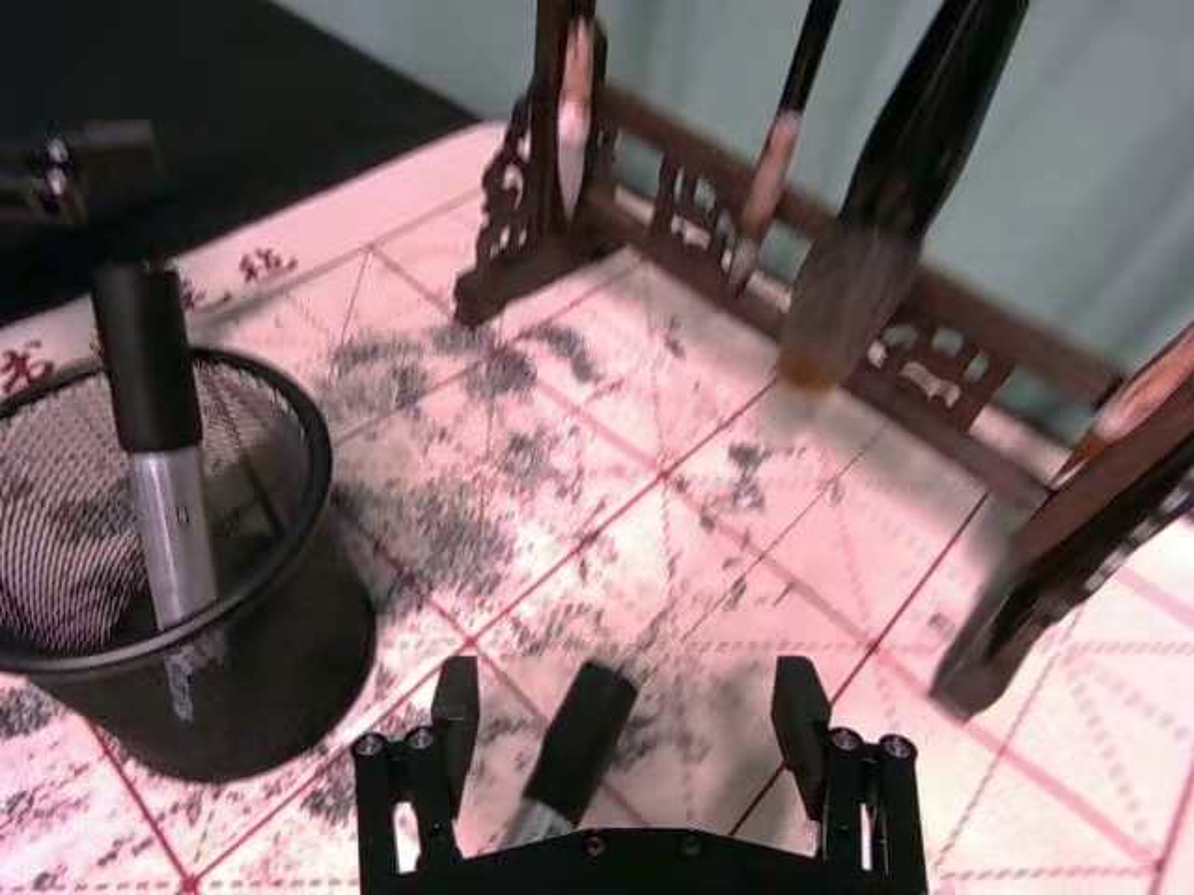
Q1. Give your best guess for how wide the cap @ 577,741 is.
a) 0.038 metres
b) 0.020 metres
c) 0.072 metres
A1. b)

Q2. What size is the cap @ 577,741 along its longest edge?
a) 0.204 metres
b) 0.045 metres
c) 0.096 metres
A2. b)

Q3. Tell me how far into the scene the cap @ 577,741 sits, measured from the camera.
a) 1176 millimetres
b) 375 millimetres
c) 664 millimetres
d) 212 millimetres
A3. d)

